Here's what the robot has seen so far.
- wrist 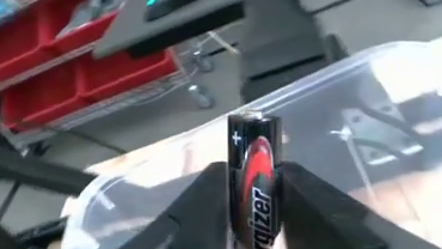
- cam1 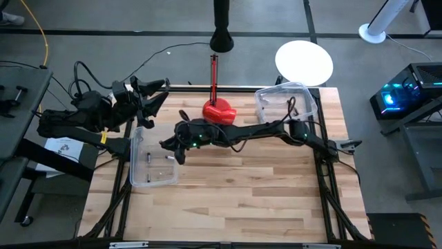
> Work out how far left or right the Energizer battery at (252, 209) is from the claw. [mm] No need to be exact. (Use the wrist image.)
3 mm left.
